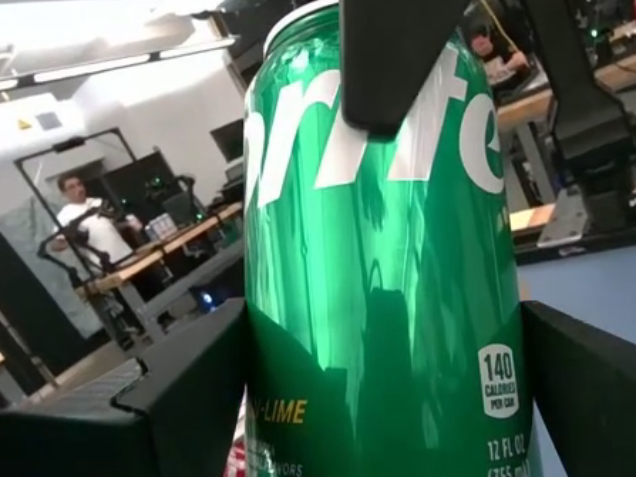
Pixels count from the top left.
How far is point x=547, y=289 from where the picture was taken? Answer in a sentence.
Point x=547, y=289 has a depth from the camera of 51.5 cm.
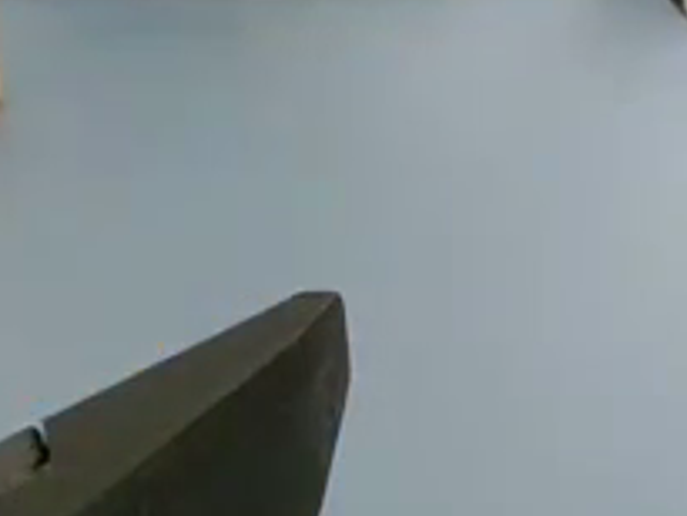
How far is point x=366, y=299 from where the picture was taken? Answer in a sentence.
Point x=366, y=299 has a depth from the camera of 40.2 cm.
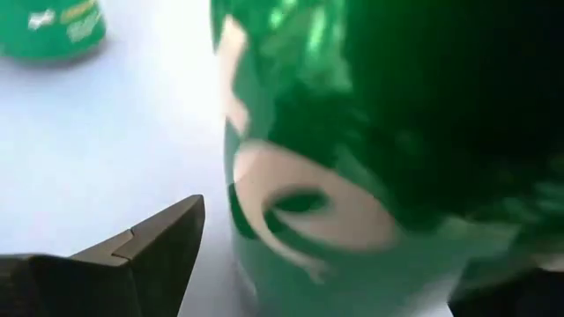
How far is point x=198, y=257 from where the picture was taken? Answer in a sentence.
Point x=198, y=257 has a depth from the camera of 11.0 cm.
